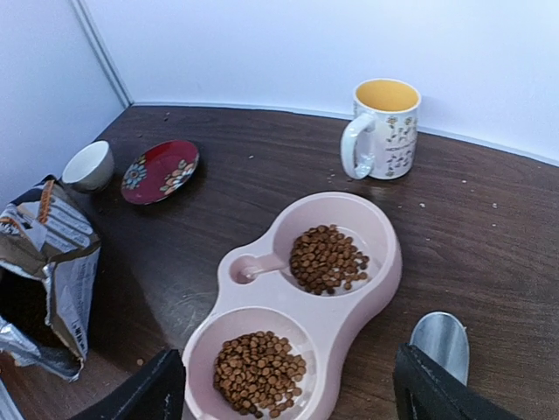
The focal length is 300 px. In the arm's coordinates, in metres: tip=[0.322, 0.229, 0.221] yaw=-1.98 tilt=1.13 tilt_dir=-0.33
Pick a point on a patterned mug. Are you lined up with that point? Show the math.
Patterned mug: pixel (377, 148)
Spot straight below the gripper: (322, 397)
Offset right in the image ~ 0.094 m
Offset up in the image ~ 0.275 m
Image right, in the arm's axes = (cos(yaw), sin(yaw)) = (cos(-1.98), sin(-1.98)) = (-0.398, -0.917)
Image up, in the arm's axes = (-sin(yaw), cos(yaw)) = (0.917, -0.398)
Move = offset right * image right + offset up * image up = 0.094 * (-0.398, -0.917) + 0.275 * (0.917, -0.398) = (0.215, -0.196) m
New position = tip + move = (0.322, 0.229) + (0.215, -0.196) = (0.537, 0.033) m
Distance to move = sqrt(0.215**2 + (-0.196)**2) = 0.291 m
Lined up (within 0.02 m)? 0.291 >= 0.02, so no
